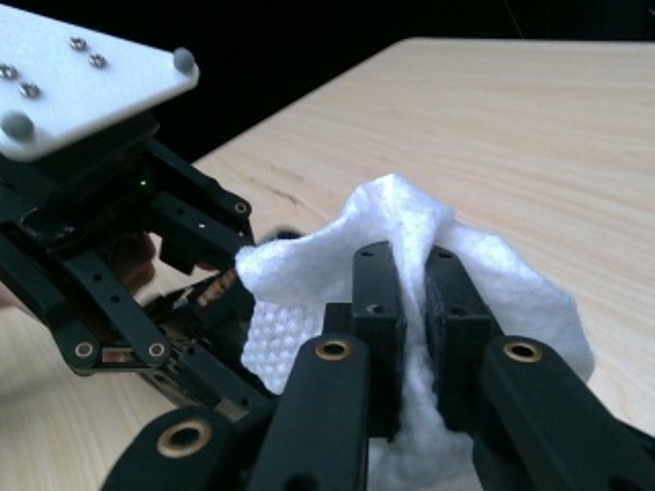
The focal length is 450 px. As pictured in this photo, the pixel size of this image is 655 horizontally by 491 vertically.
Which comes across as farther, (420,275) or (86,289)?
(86,289)

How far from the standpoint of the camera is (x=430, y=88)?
465mm

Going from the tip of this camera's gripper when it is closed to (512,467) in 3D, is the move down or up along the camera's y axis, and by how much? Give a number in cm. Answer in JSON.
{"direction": "down", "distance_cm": 2.6}

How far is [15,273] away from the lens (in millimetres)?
151

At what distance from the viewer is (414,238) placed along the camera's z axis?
10.4 cm

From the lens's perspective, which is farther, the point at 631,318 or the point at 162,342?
the point at 631,318

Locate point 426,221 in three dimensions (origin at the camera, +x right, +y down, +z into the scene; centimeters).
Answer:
(2.5, -0.6, 10.9)

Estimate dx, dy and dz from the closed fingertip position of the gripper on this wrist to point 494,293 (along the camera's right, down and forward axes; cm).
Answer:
(2.0, 0.4, -1.5)

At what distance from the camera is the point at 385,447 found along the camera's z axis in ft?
0.259

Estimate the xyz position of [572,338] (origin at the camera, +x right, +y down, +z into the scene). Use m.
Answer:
(0.052, 0.020, 0.091)

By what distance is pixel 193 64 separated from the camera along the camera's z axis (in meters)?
0.143

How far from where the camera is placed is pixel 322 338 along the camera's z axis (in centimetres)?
7.2

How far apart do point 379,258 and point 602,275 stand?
18.3 centimetres

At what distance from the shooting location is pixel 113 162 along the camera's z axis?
0.506 feet

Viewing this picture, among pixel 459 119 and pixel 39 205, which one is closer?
pixel 39 205

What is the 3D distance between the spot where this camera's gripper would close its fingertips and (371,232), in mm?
11

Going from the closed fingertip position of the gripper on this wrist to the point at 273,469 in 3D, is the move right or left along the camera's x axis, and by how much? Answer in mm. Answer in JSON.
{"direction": "left", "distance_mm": 22}

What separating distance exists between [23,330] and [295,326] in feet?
1.150

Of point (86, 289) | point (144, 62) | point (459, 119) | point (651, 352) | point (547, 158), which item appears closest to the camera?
point (144, 62)

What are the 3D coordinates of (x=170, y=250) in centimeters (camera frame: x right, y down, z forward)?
(-7.1, 0.2, 20.9)

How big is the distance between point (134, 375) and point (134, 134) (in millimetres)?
188

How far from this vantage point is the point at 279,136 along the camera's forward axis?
502mm

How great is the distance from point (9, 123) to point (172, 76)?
0.153 feet

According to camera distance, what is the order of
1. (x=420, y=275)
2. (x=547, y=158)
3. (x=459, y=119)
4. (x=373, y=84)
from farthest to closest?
(x=373, y=84)
(x=459, y=119)
(x=547, y=158)
(x=420, y=275)

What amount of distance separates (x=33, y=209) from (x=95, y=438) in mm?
158

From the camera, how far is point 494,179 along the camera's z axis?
0.312m

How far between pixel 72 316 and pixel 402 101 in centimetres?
39.3
